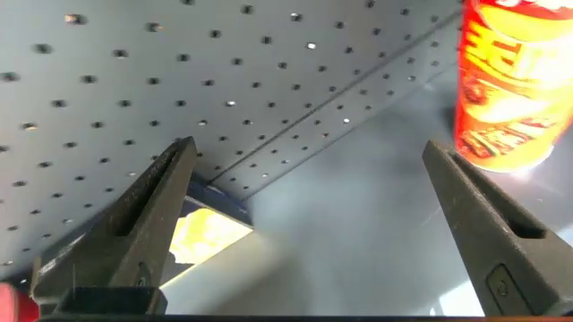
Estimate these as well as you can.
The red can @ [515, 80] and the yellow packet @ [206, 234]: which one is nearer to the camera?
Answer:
red can
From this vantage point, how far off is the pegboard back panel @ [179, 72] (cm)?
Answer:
18.5
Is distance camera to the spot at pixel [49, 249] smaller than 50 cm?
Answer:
Yes
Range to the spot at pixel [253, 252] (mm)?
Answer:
280
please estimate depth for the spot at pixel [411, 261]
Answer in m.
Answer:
0.222
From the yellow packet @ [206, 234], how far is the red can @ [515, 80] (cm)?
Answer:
24.4
